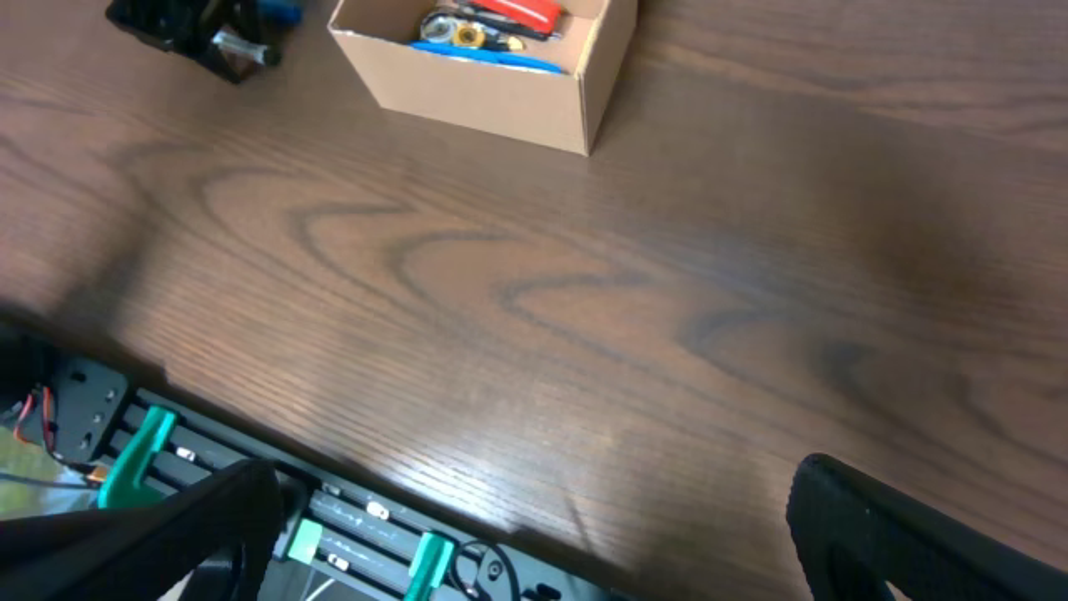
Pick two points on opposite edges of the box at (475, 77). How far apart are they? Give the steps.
Physical size ≈ 19.7 cm
Edge pixels: (362, 77), (614, 77)
Size in pixels = 614 − 362 = 252 px
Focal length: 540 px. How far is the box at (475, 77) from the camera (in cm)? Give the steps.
Depth = focal length × physical size / size in pixels = 540 × 19.7 / 252 = 42.2 cm
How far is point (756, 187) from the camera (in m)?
0.41
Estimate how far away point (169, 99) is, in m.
0.51
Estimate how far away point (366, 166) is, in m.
0.46
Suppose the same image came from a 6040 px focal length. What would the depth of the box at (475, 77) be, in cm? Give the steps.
Depth = focal length × physical size / size in pixels = 6040 × 19.7 / 252 = 472.2 cm
